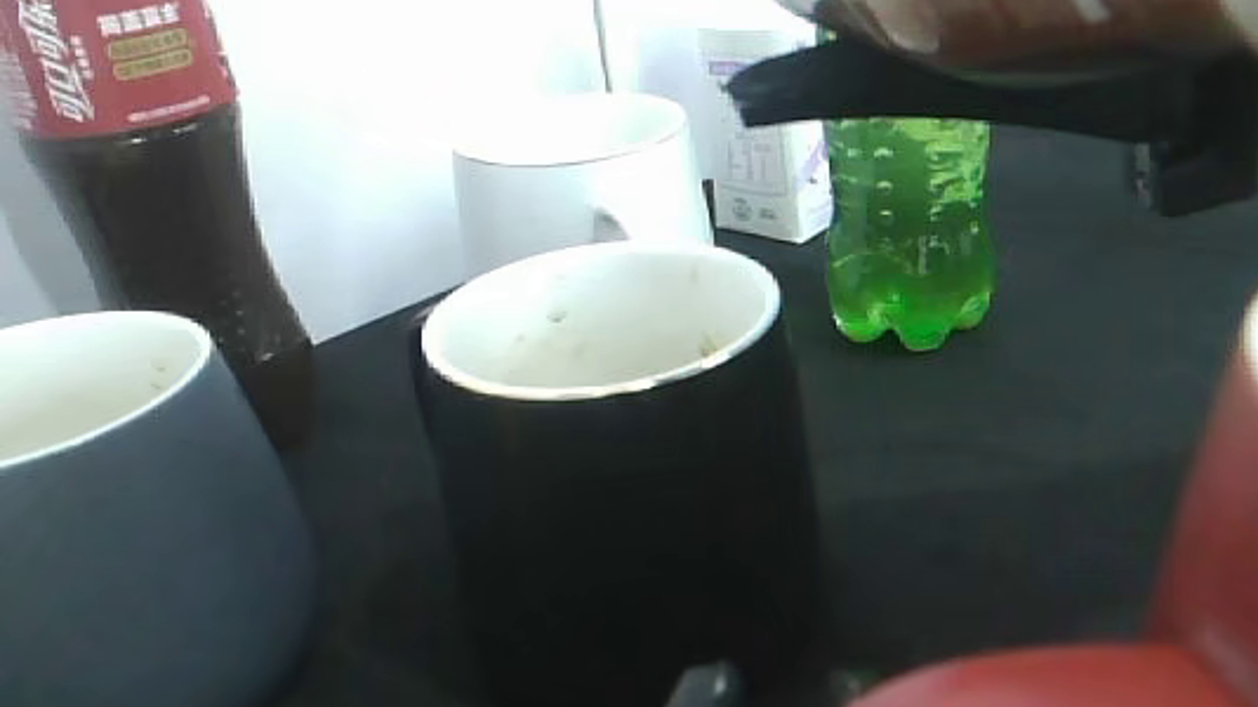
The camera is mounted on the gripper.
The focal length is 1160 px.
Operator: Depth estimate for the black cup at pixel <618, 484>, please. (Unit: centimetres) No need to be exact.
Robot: About 23 cm
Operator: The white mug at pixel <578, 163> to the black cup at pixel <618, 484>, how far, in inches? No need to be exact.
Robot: About 6 in
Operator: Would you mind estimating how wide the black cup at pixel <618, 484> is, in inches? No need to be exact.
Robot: About 3 in
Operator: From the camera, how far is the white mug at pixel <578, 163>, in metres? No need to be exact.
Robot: About 0.36 m
